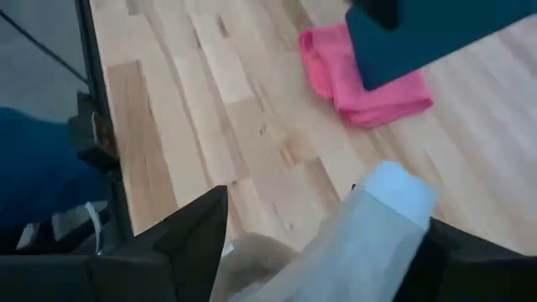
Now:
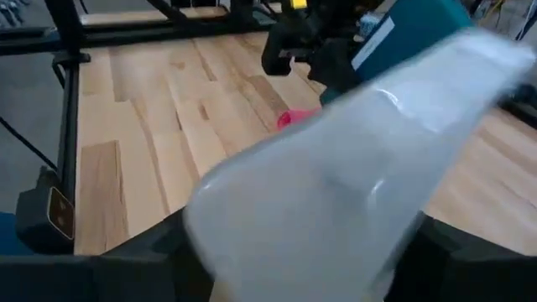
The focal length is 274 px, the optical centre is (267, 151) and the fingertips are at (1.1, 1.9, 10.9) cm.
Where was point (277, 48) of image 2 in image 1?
out of view
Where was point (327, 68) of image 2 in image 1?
out of view
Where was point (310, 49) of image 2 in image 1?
out of view
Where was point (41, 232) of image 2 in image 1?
[93, 154]
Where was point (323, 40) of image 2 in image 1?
out of view
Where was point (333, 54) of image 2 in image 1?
out of view
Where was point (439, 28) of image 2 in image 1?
out of view
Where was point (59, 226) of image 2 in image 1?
[106, 147]
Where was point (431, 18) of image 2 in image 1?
out of view
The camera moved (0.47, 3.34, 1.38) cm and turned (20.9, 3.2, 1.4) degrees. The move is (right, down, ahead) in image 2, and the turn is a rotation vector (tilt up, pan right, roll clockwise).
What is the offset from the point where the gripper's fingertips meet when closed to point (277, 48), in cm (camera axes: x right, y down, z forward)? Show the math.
Same point in image 1: out of view, so can't triangulate
Estimated depth ≈ 30.5 cm
Right of the camera = (x − centre x) × depth ÷ focal length = (277 − 267) × 30.5 ÷ 274 = 1.1 cm
Down from the camera = (y − centre y) × depth ÷ focal length = (48 − 151) × 30.5 ÷ 274 = -11.5 cm
Offset = (right, down, depth) − fingertips = (1.1, -11.5, 30.5) − (1.1, 1.9, 10.9) = (0.0, -13.4, 19.6) cm
Between the fingers? no
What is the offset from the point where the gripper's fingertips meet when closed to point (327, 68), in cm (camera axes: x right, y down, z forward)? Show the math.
Same point in image 1: out of view, so can't triangulate
Estimated depth ≈ 32.1 cm
Right of the camera = (x − centre x) × depth ÷ focal length = (327 − 267) × 32.1 ÷ 274 = 7.0 cm
Down from the camera = (y − centre y) × depth ÷ focal length = (68 − 151) × 32.1 ÷ 274 = -9.7 cm
Offset = (right, down, depth) − fingertips = (7.0, -9.7, 32.1) − (1.1, 1.9, 10.9) = (5.9, -11.6, 21.2) cm
Between the fingers? no
